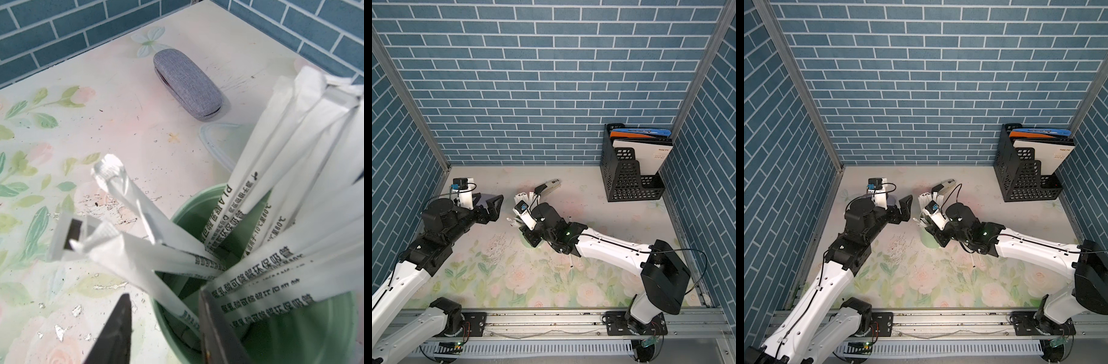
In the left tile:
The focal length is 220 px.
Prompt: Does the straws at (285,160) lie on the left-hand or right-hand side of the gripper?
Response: right

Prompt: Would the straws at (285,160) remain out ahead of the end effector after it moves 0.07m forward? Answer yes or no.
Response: No.

